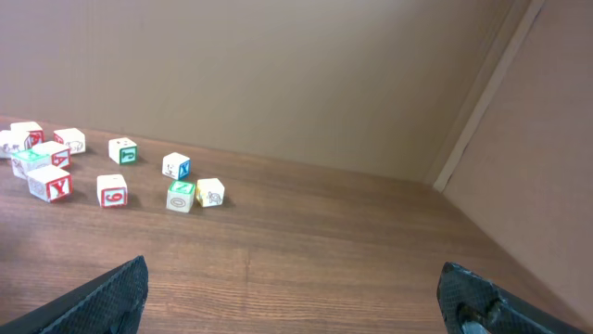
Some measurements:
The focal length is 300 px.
(1) How far should the hand move laterally to line up with the white cube at [50, 179]?
Solution: Left: 29.2 cm.
(2) In gripper-forward terms, how far away is the white cube at [50, 179] from the tips?
Solution: About 24.3 cm.
